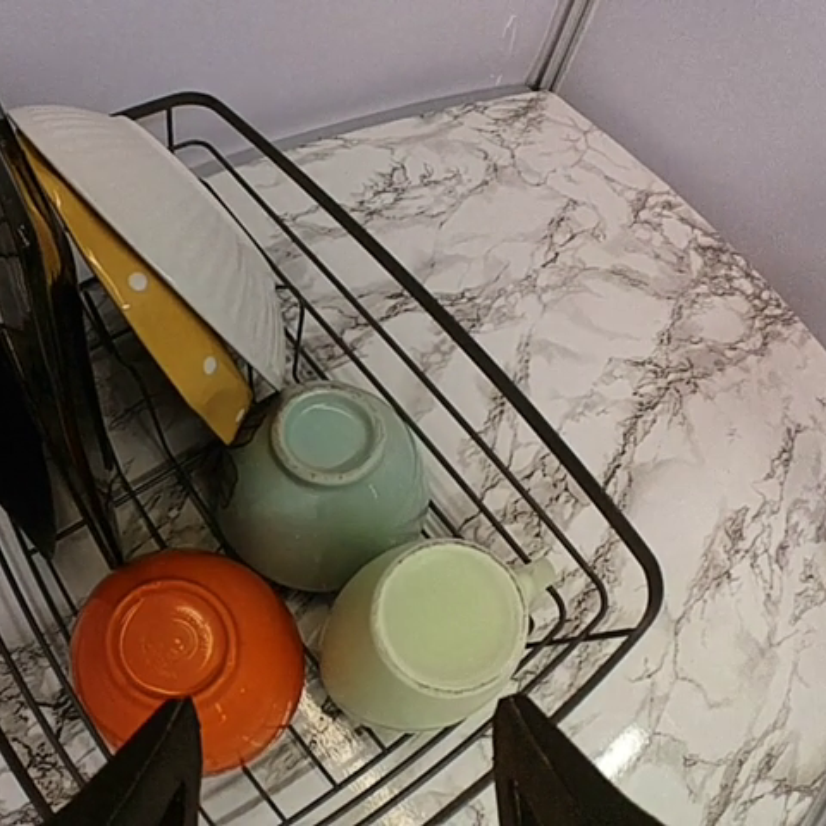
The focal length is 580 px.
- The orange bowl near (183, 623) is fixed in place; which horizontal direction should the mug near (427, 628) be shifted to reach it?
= left
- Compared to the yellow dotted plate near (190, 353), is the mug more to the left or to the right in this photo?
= right
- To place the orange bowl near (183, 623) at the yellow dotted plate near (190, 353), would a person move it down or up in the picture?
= up
